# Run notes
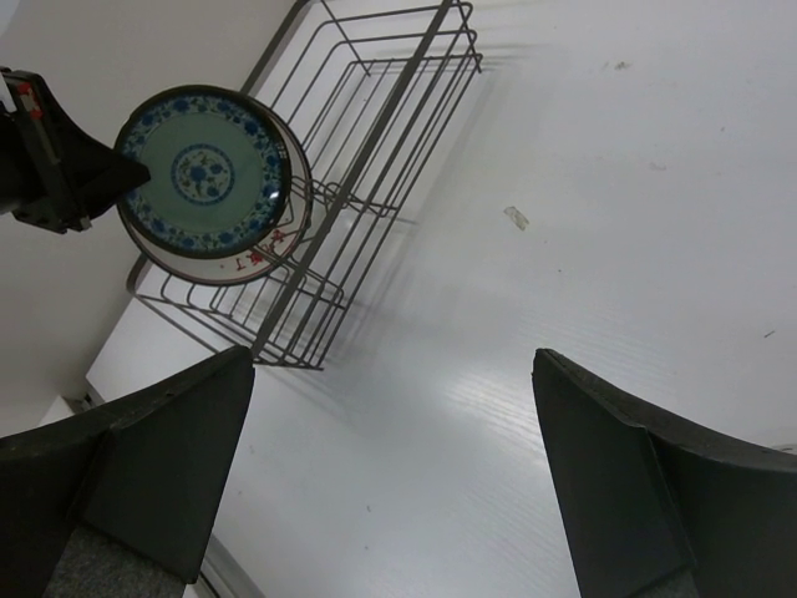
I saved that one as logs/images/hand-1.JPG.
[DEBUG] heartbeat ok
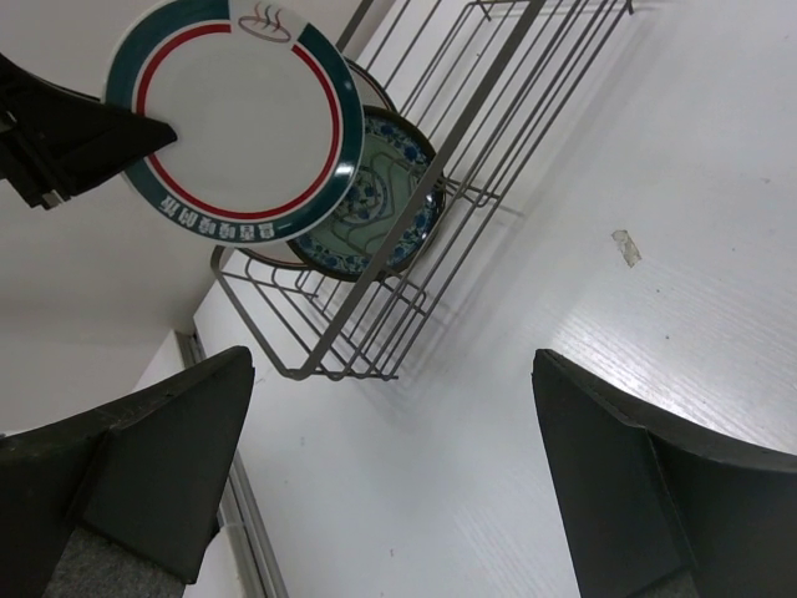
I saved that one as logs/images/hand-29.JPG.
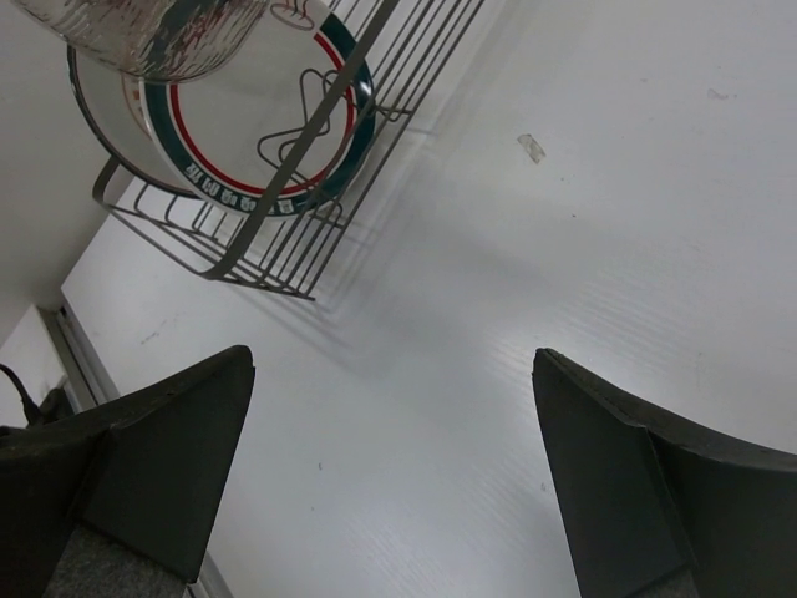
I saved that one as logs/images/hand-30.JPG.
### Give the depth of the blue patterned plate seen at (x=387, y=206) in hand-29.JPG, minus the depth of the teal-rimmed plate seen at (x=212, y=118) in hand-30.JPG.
0.071 metres

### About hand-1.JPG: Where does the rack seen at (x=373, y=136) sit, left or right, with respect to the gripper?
left

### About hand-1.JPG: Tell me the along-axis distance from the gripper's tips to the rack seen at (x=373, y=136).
0.289 metres

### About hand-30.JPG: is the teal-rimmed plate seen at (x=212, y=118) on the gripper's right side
nope

